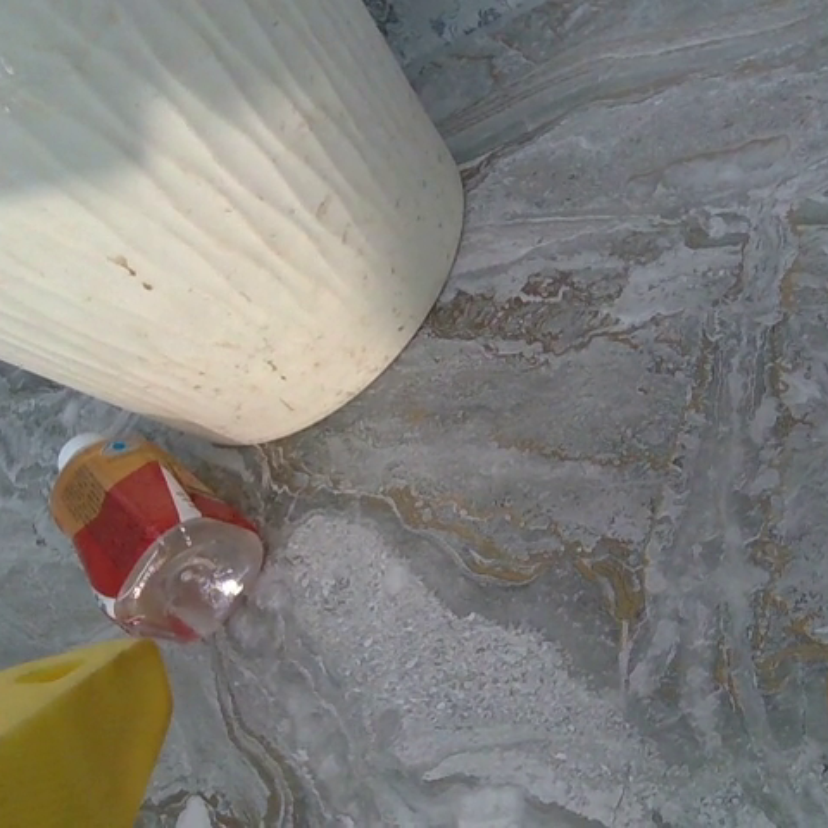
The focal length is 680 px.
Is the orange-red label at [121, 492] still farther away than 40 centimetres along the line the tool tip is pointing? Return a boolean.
false

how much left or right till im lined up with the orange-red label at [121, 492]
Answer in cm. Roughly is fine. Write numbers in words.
left: sixteen centimetres

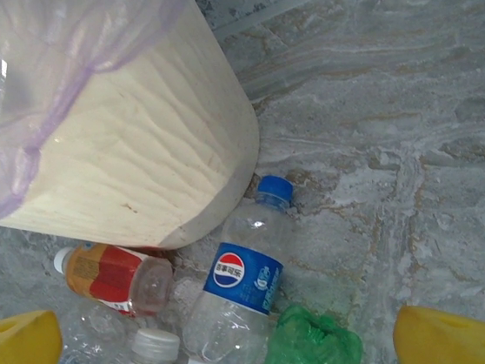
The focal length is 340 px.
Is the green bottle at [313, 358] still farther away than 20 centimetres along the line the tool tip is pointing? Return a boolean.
false

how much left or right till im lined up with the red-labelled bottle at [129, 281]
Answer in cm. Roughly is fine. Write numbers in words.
left: eight centimetres

